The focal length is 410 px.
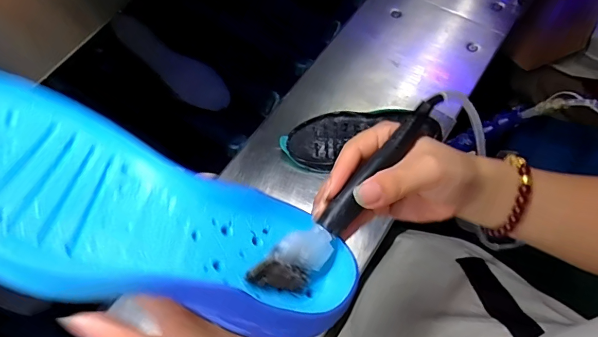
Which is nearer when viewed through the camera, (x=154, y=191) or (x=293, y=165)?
(x=154, y=191)

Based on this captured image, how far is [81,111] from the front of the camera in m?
0.230

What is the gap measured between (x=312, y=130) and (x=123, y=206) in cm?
38.3

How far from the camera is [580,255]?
320 millimetres

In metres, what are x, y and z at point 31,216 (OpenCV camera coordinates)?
(-0.128, 0.023, 0.197)

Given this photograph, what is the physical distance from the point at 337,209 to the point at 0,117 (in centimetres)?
18.7

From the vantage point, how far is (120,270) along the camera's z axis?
20.3cm

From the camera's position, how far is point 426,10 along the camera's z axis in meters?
0.712

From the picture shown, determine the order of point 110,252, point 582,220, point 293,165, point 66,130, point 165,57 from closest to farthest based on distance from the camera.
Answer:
point 110,252 → point 66,130 → point 582,220 → point 293,165 → point 165,57

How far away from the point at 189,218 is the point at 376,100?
0.448 meters

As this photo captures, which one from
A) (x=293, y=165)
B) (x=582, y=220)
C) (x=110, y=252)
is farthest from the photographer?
(x=293, y=165)

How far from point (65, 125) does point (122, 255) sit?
81 millimetres

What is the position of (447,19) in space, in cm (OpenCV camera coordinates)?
(25.6, -25.7, 70.8)

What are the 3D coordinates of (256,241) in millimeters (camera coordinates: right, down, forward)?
(-26, 44, 250)

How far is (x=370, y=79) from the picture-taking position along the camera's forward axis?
63.0 centimetres

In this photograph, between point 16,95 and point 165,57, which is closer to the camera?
point 16,95

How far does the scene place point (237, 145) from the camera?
634mm

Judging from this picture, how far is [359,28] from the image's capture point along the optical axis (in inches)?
26.31

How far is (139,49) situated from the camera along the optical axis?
65.4cm

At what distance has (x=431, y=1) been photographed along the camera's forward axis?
730mm

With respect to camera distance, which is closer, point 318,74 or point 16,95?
point 16,95

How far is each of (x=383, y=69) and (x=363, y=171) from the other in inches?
16.66

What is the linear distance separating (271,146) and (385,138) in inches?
13.15
